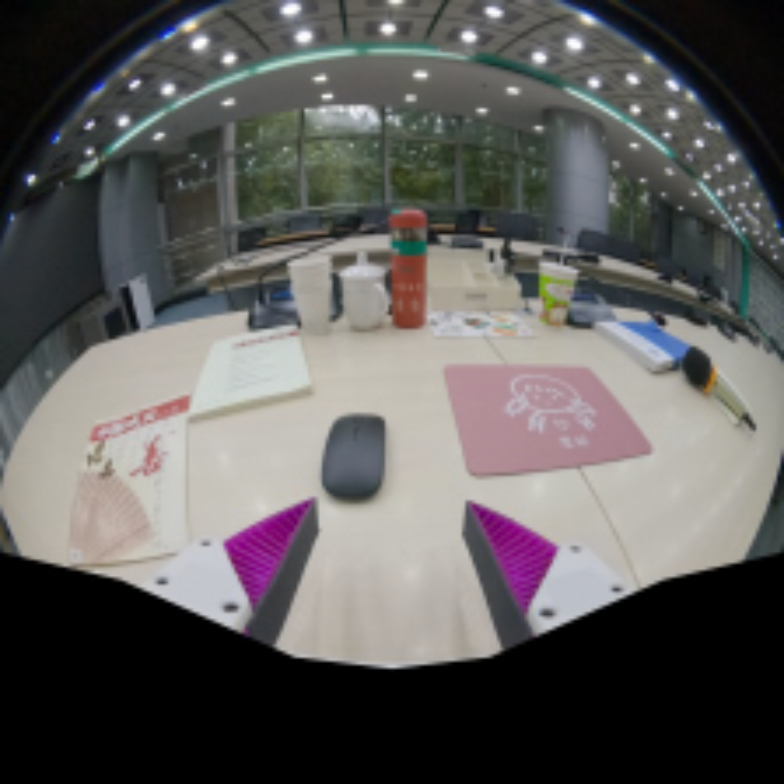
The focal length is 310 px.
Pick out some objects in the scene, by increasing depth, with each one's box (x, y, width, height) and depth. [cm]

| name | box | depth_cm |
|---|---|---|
| black computer mouse | [322, 413, 63, 87] | 28.3 |
| pink mouse pad | [444, 364, 207, 112] | 34.4 |
| white notebook | [189, 326, 123, 94] | 44.0 |
| red bottle | [388, 210, 39, 119] | 47.3 |
| white paper cup | [539, 259, 39, 67] | 52.1 |
| white paper cup | [290, 280, 42, 56] | 52.5 |
| white ceramic mug | [340, 252, 48, 77] | 52.9 |
| colorful sticker sheet | [427, 312, 109, 24] | 59.3 |

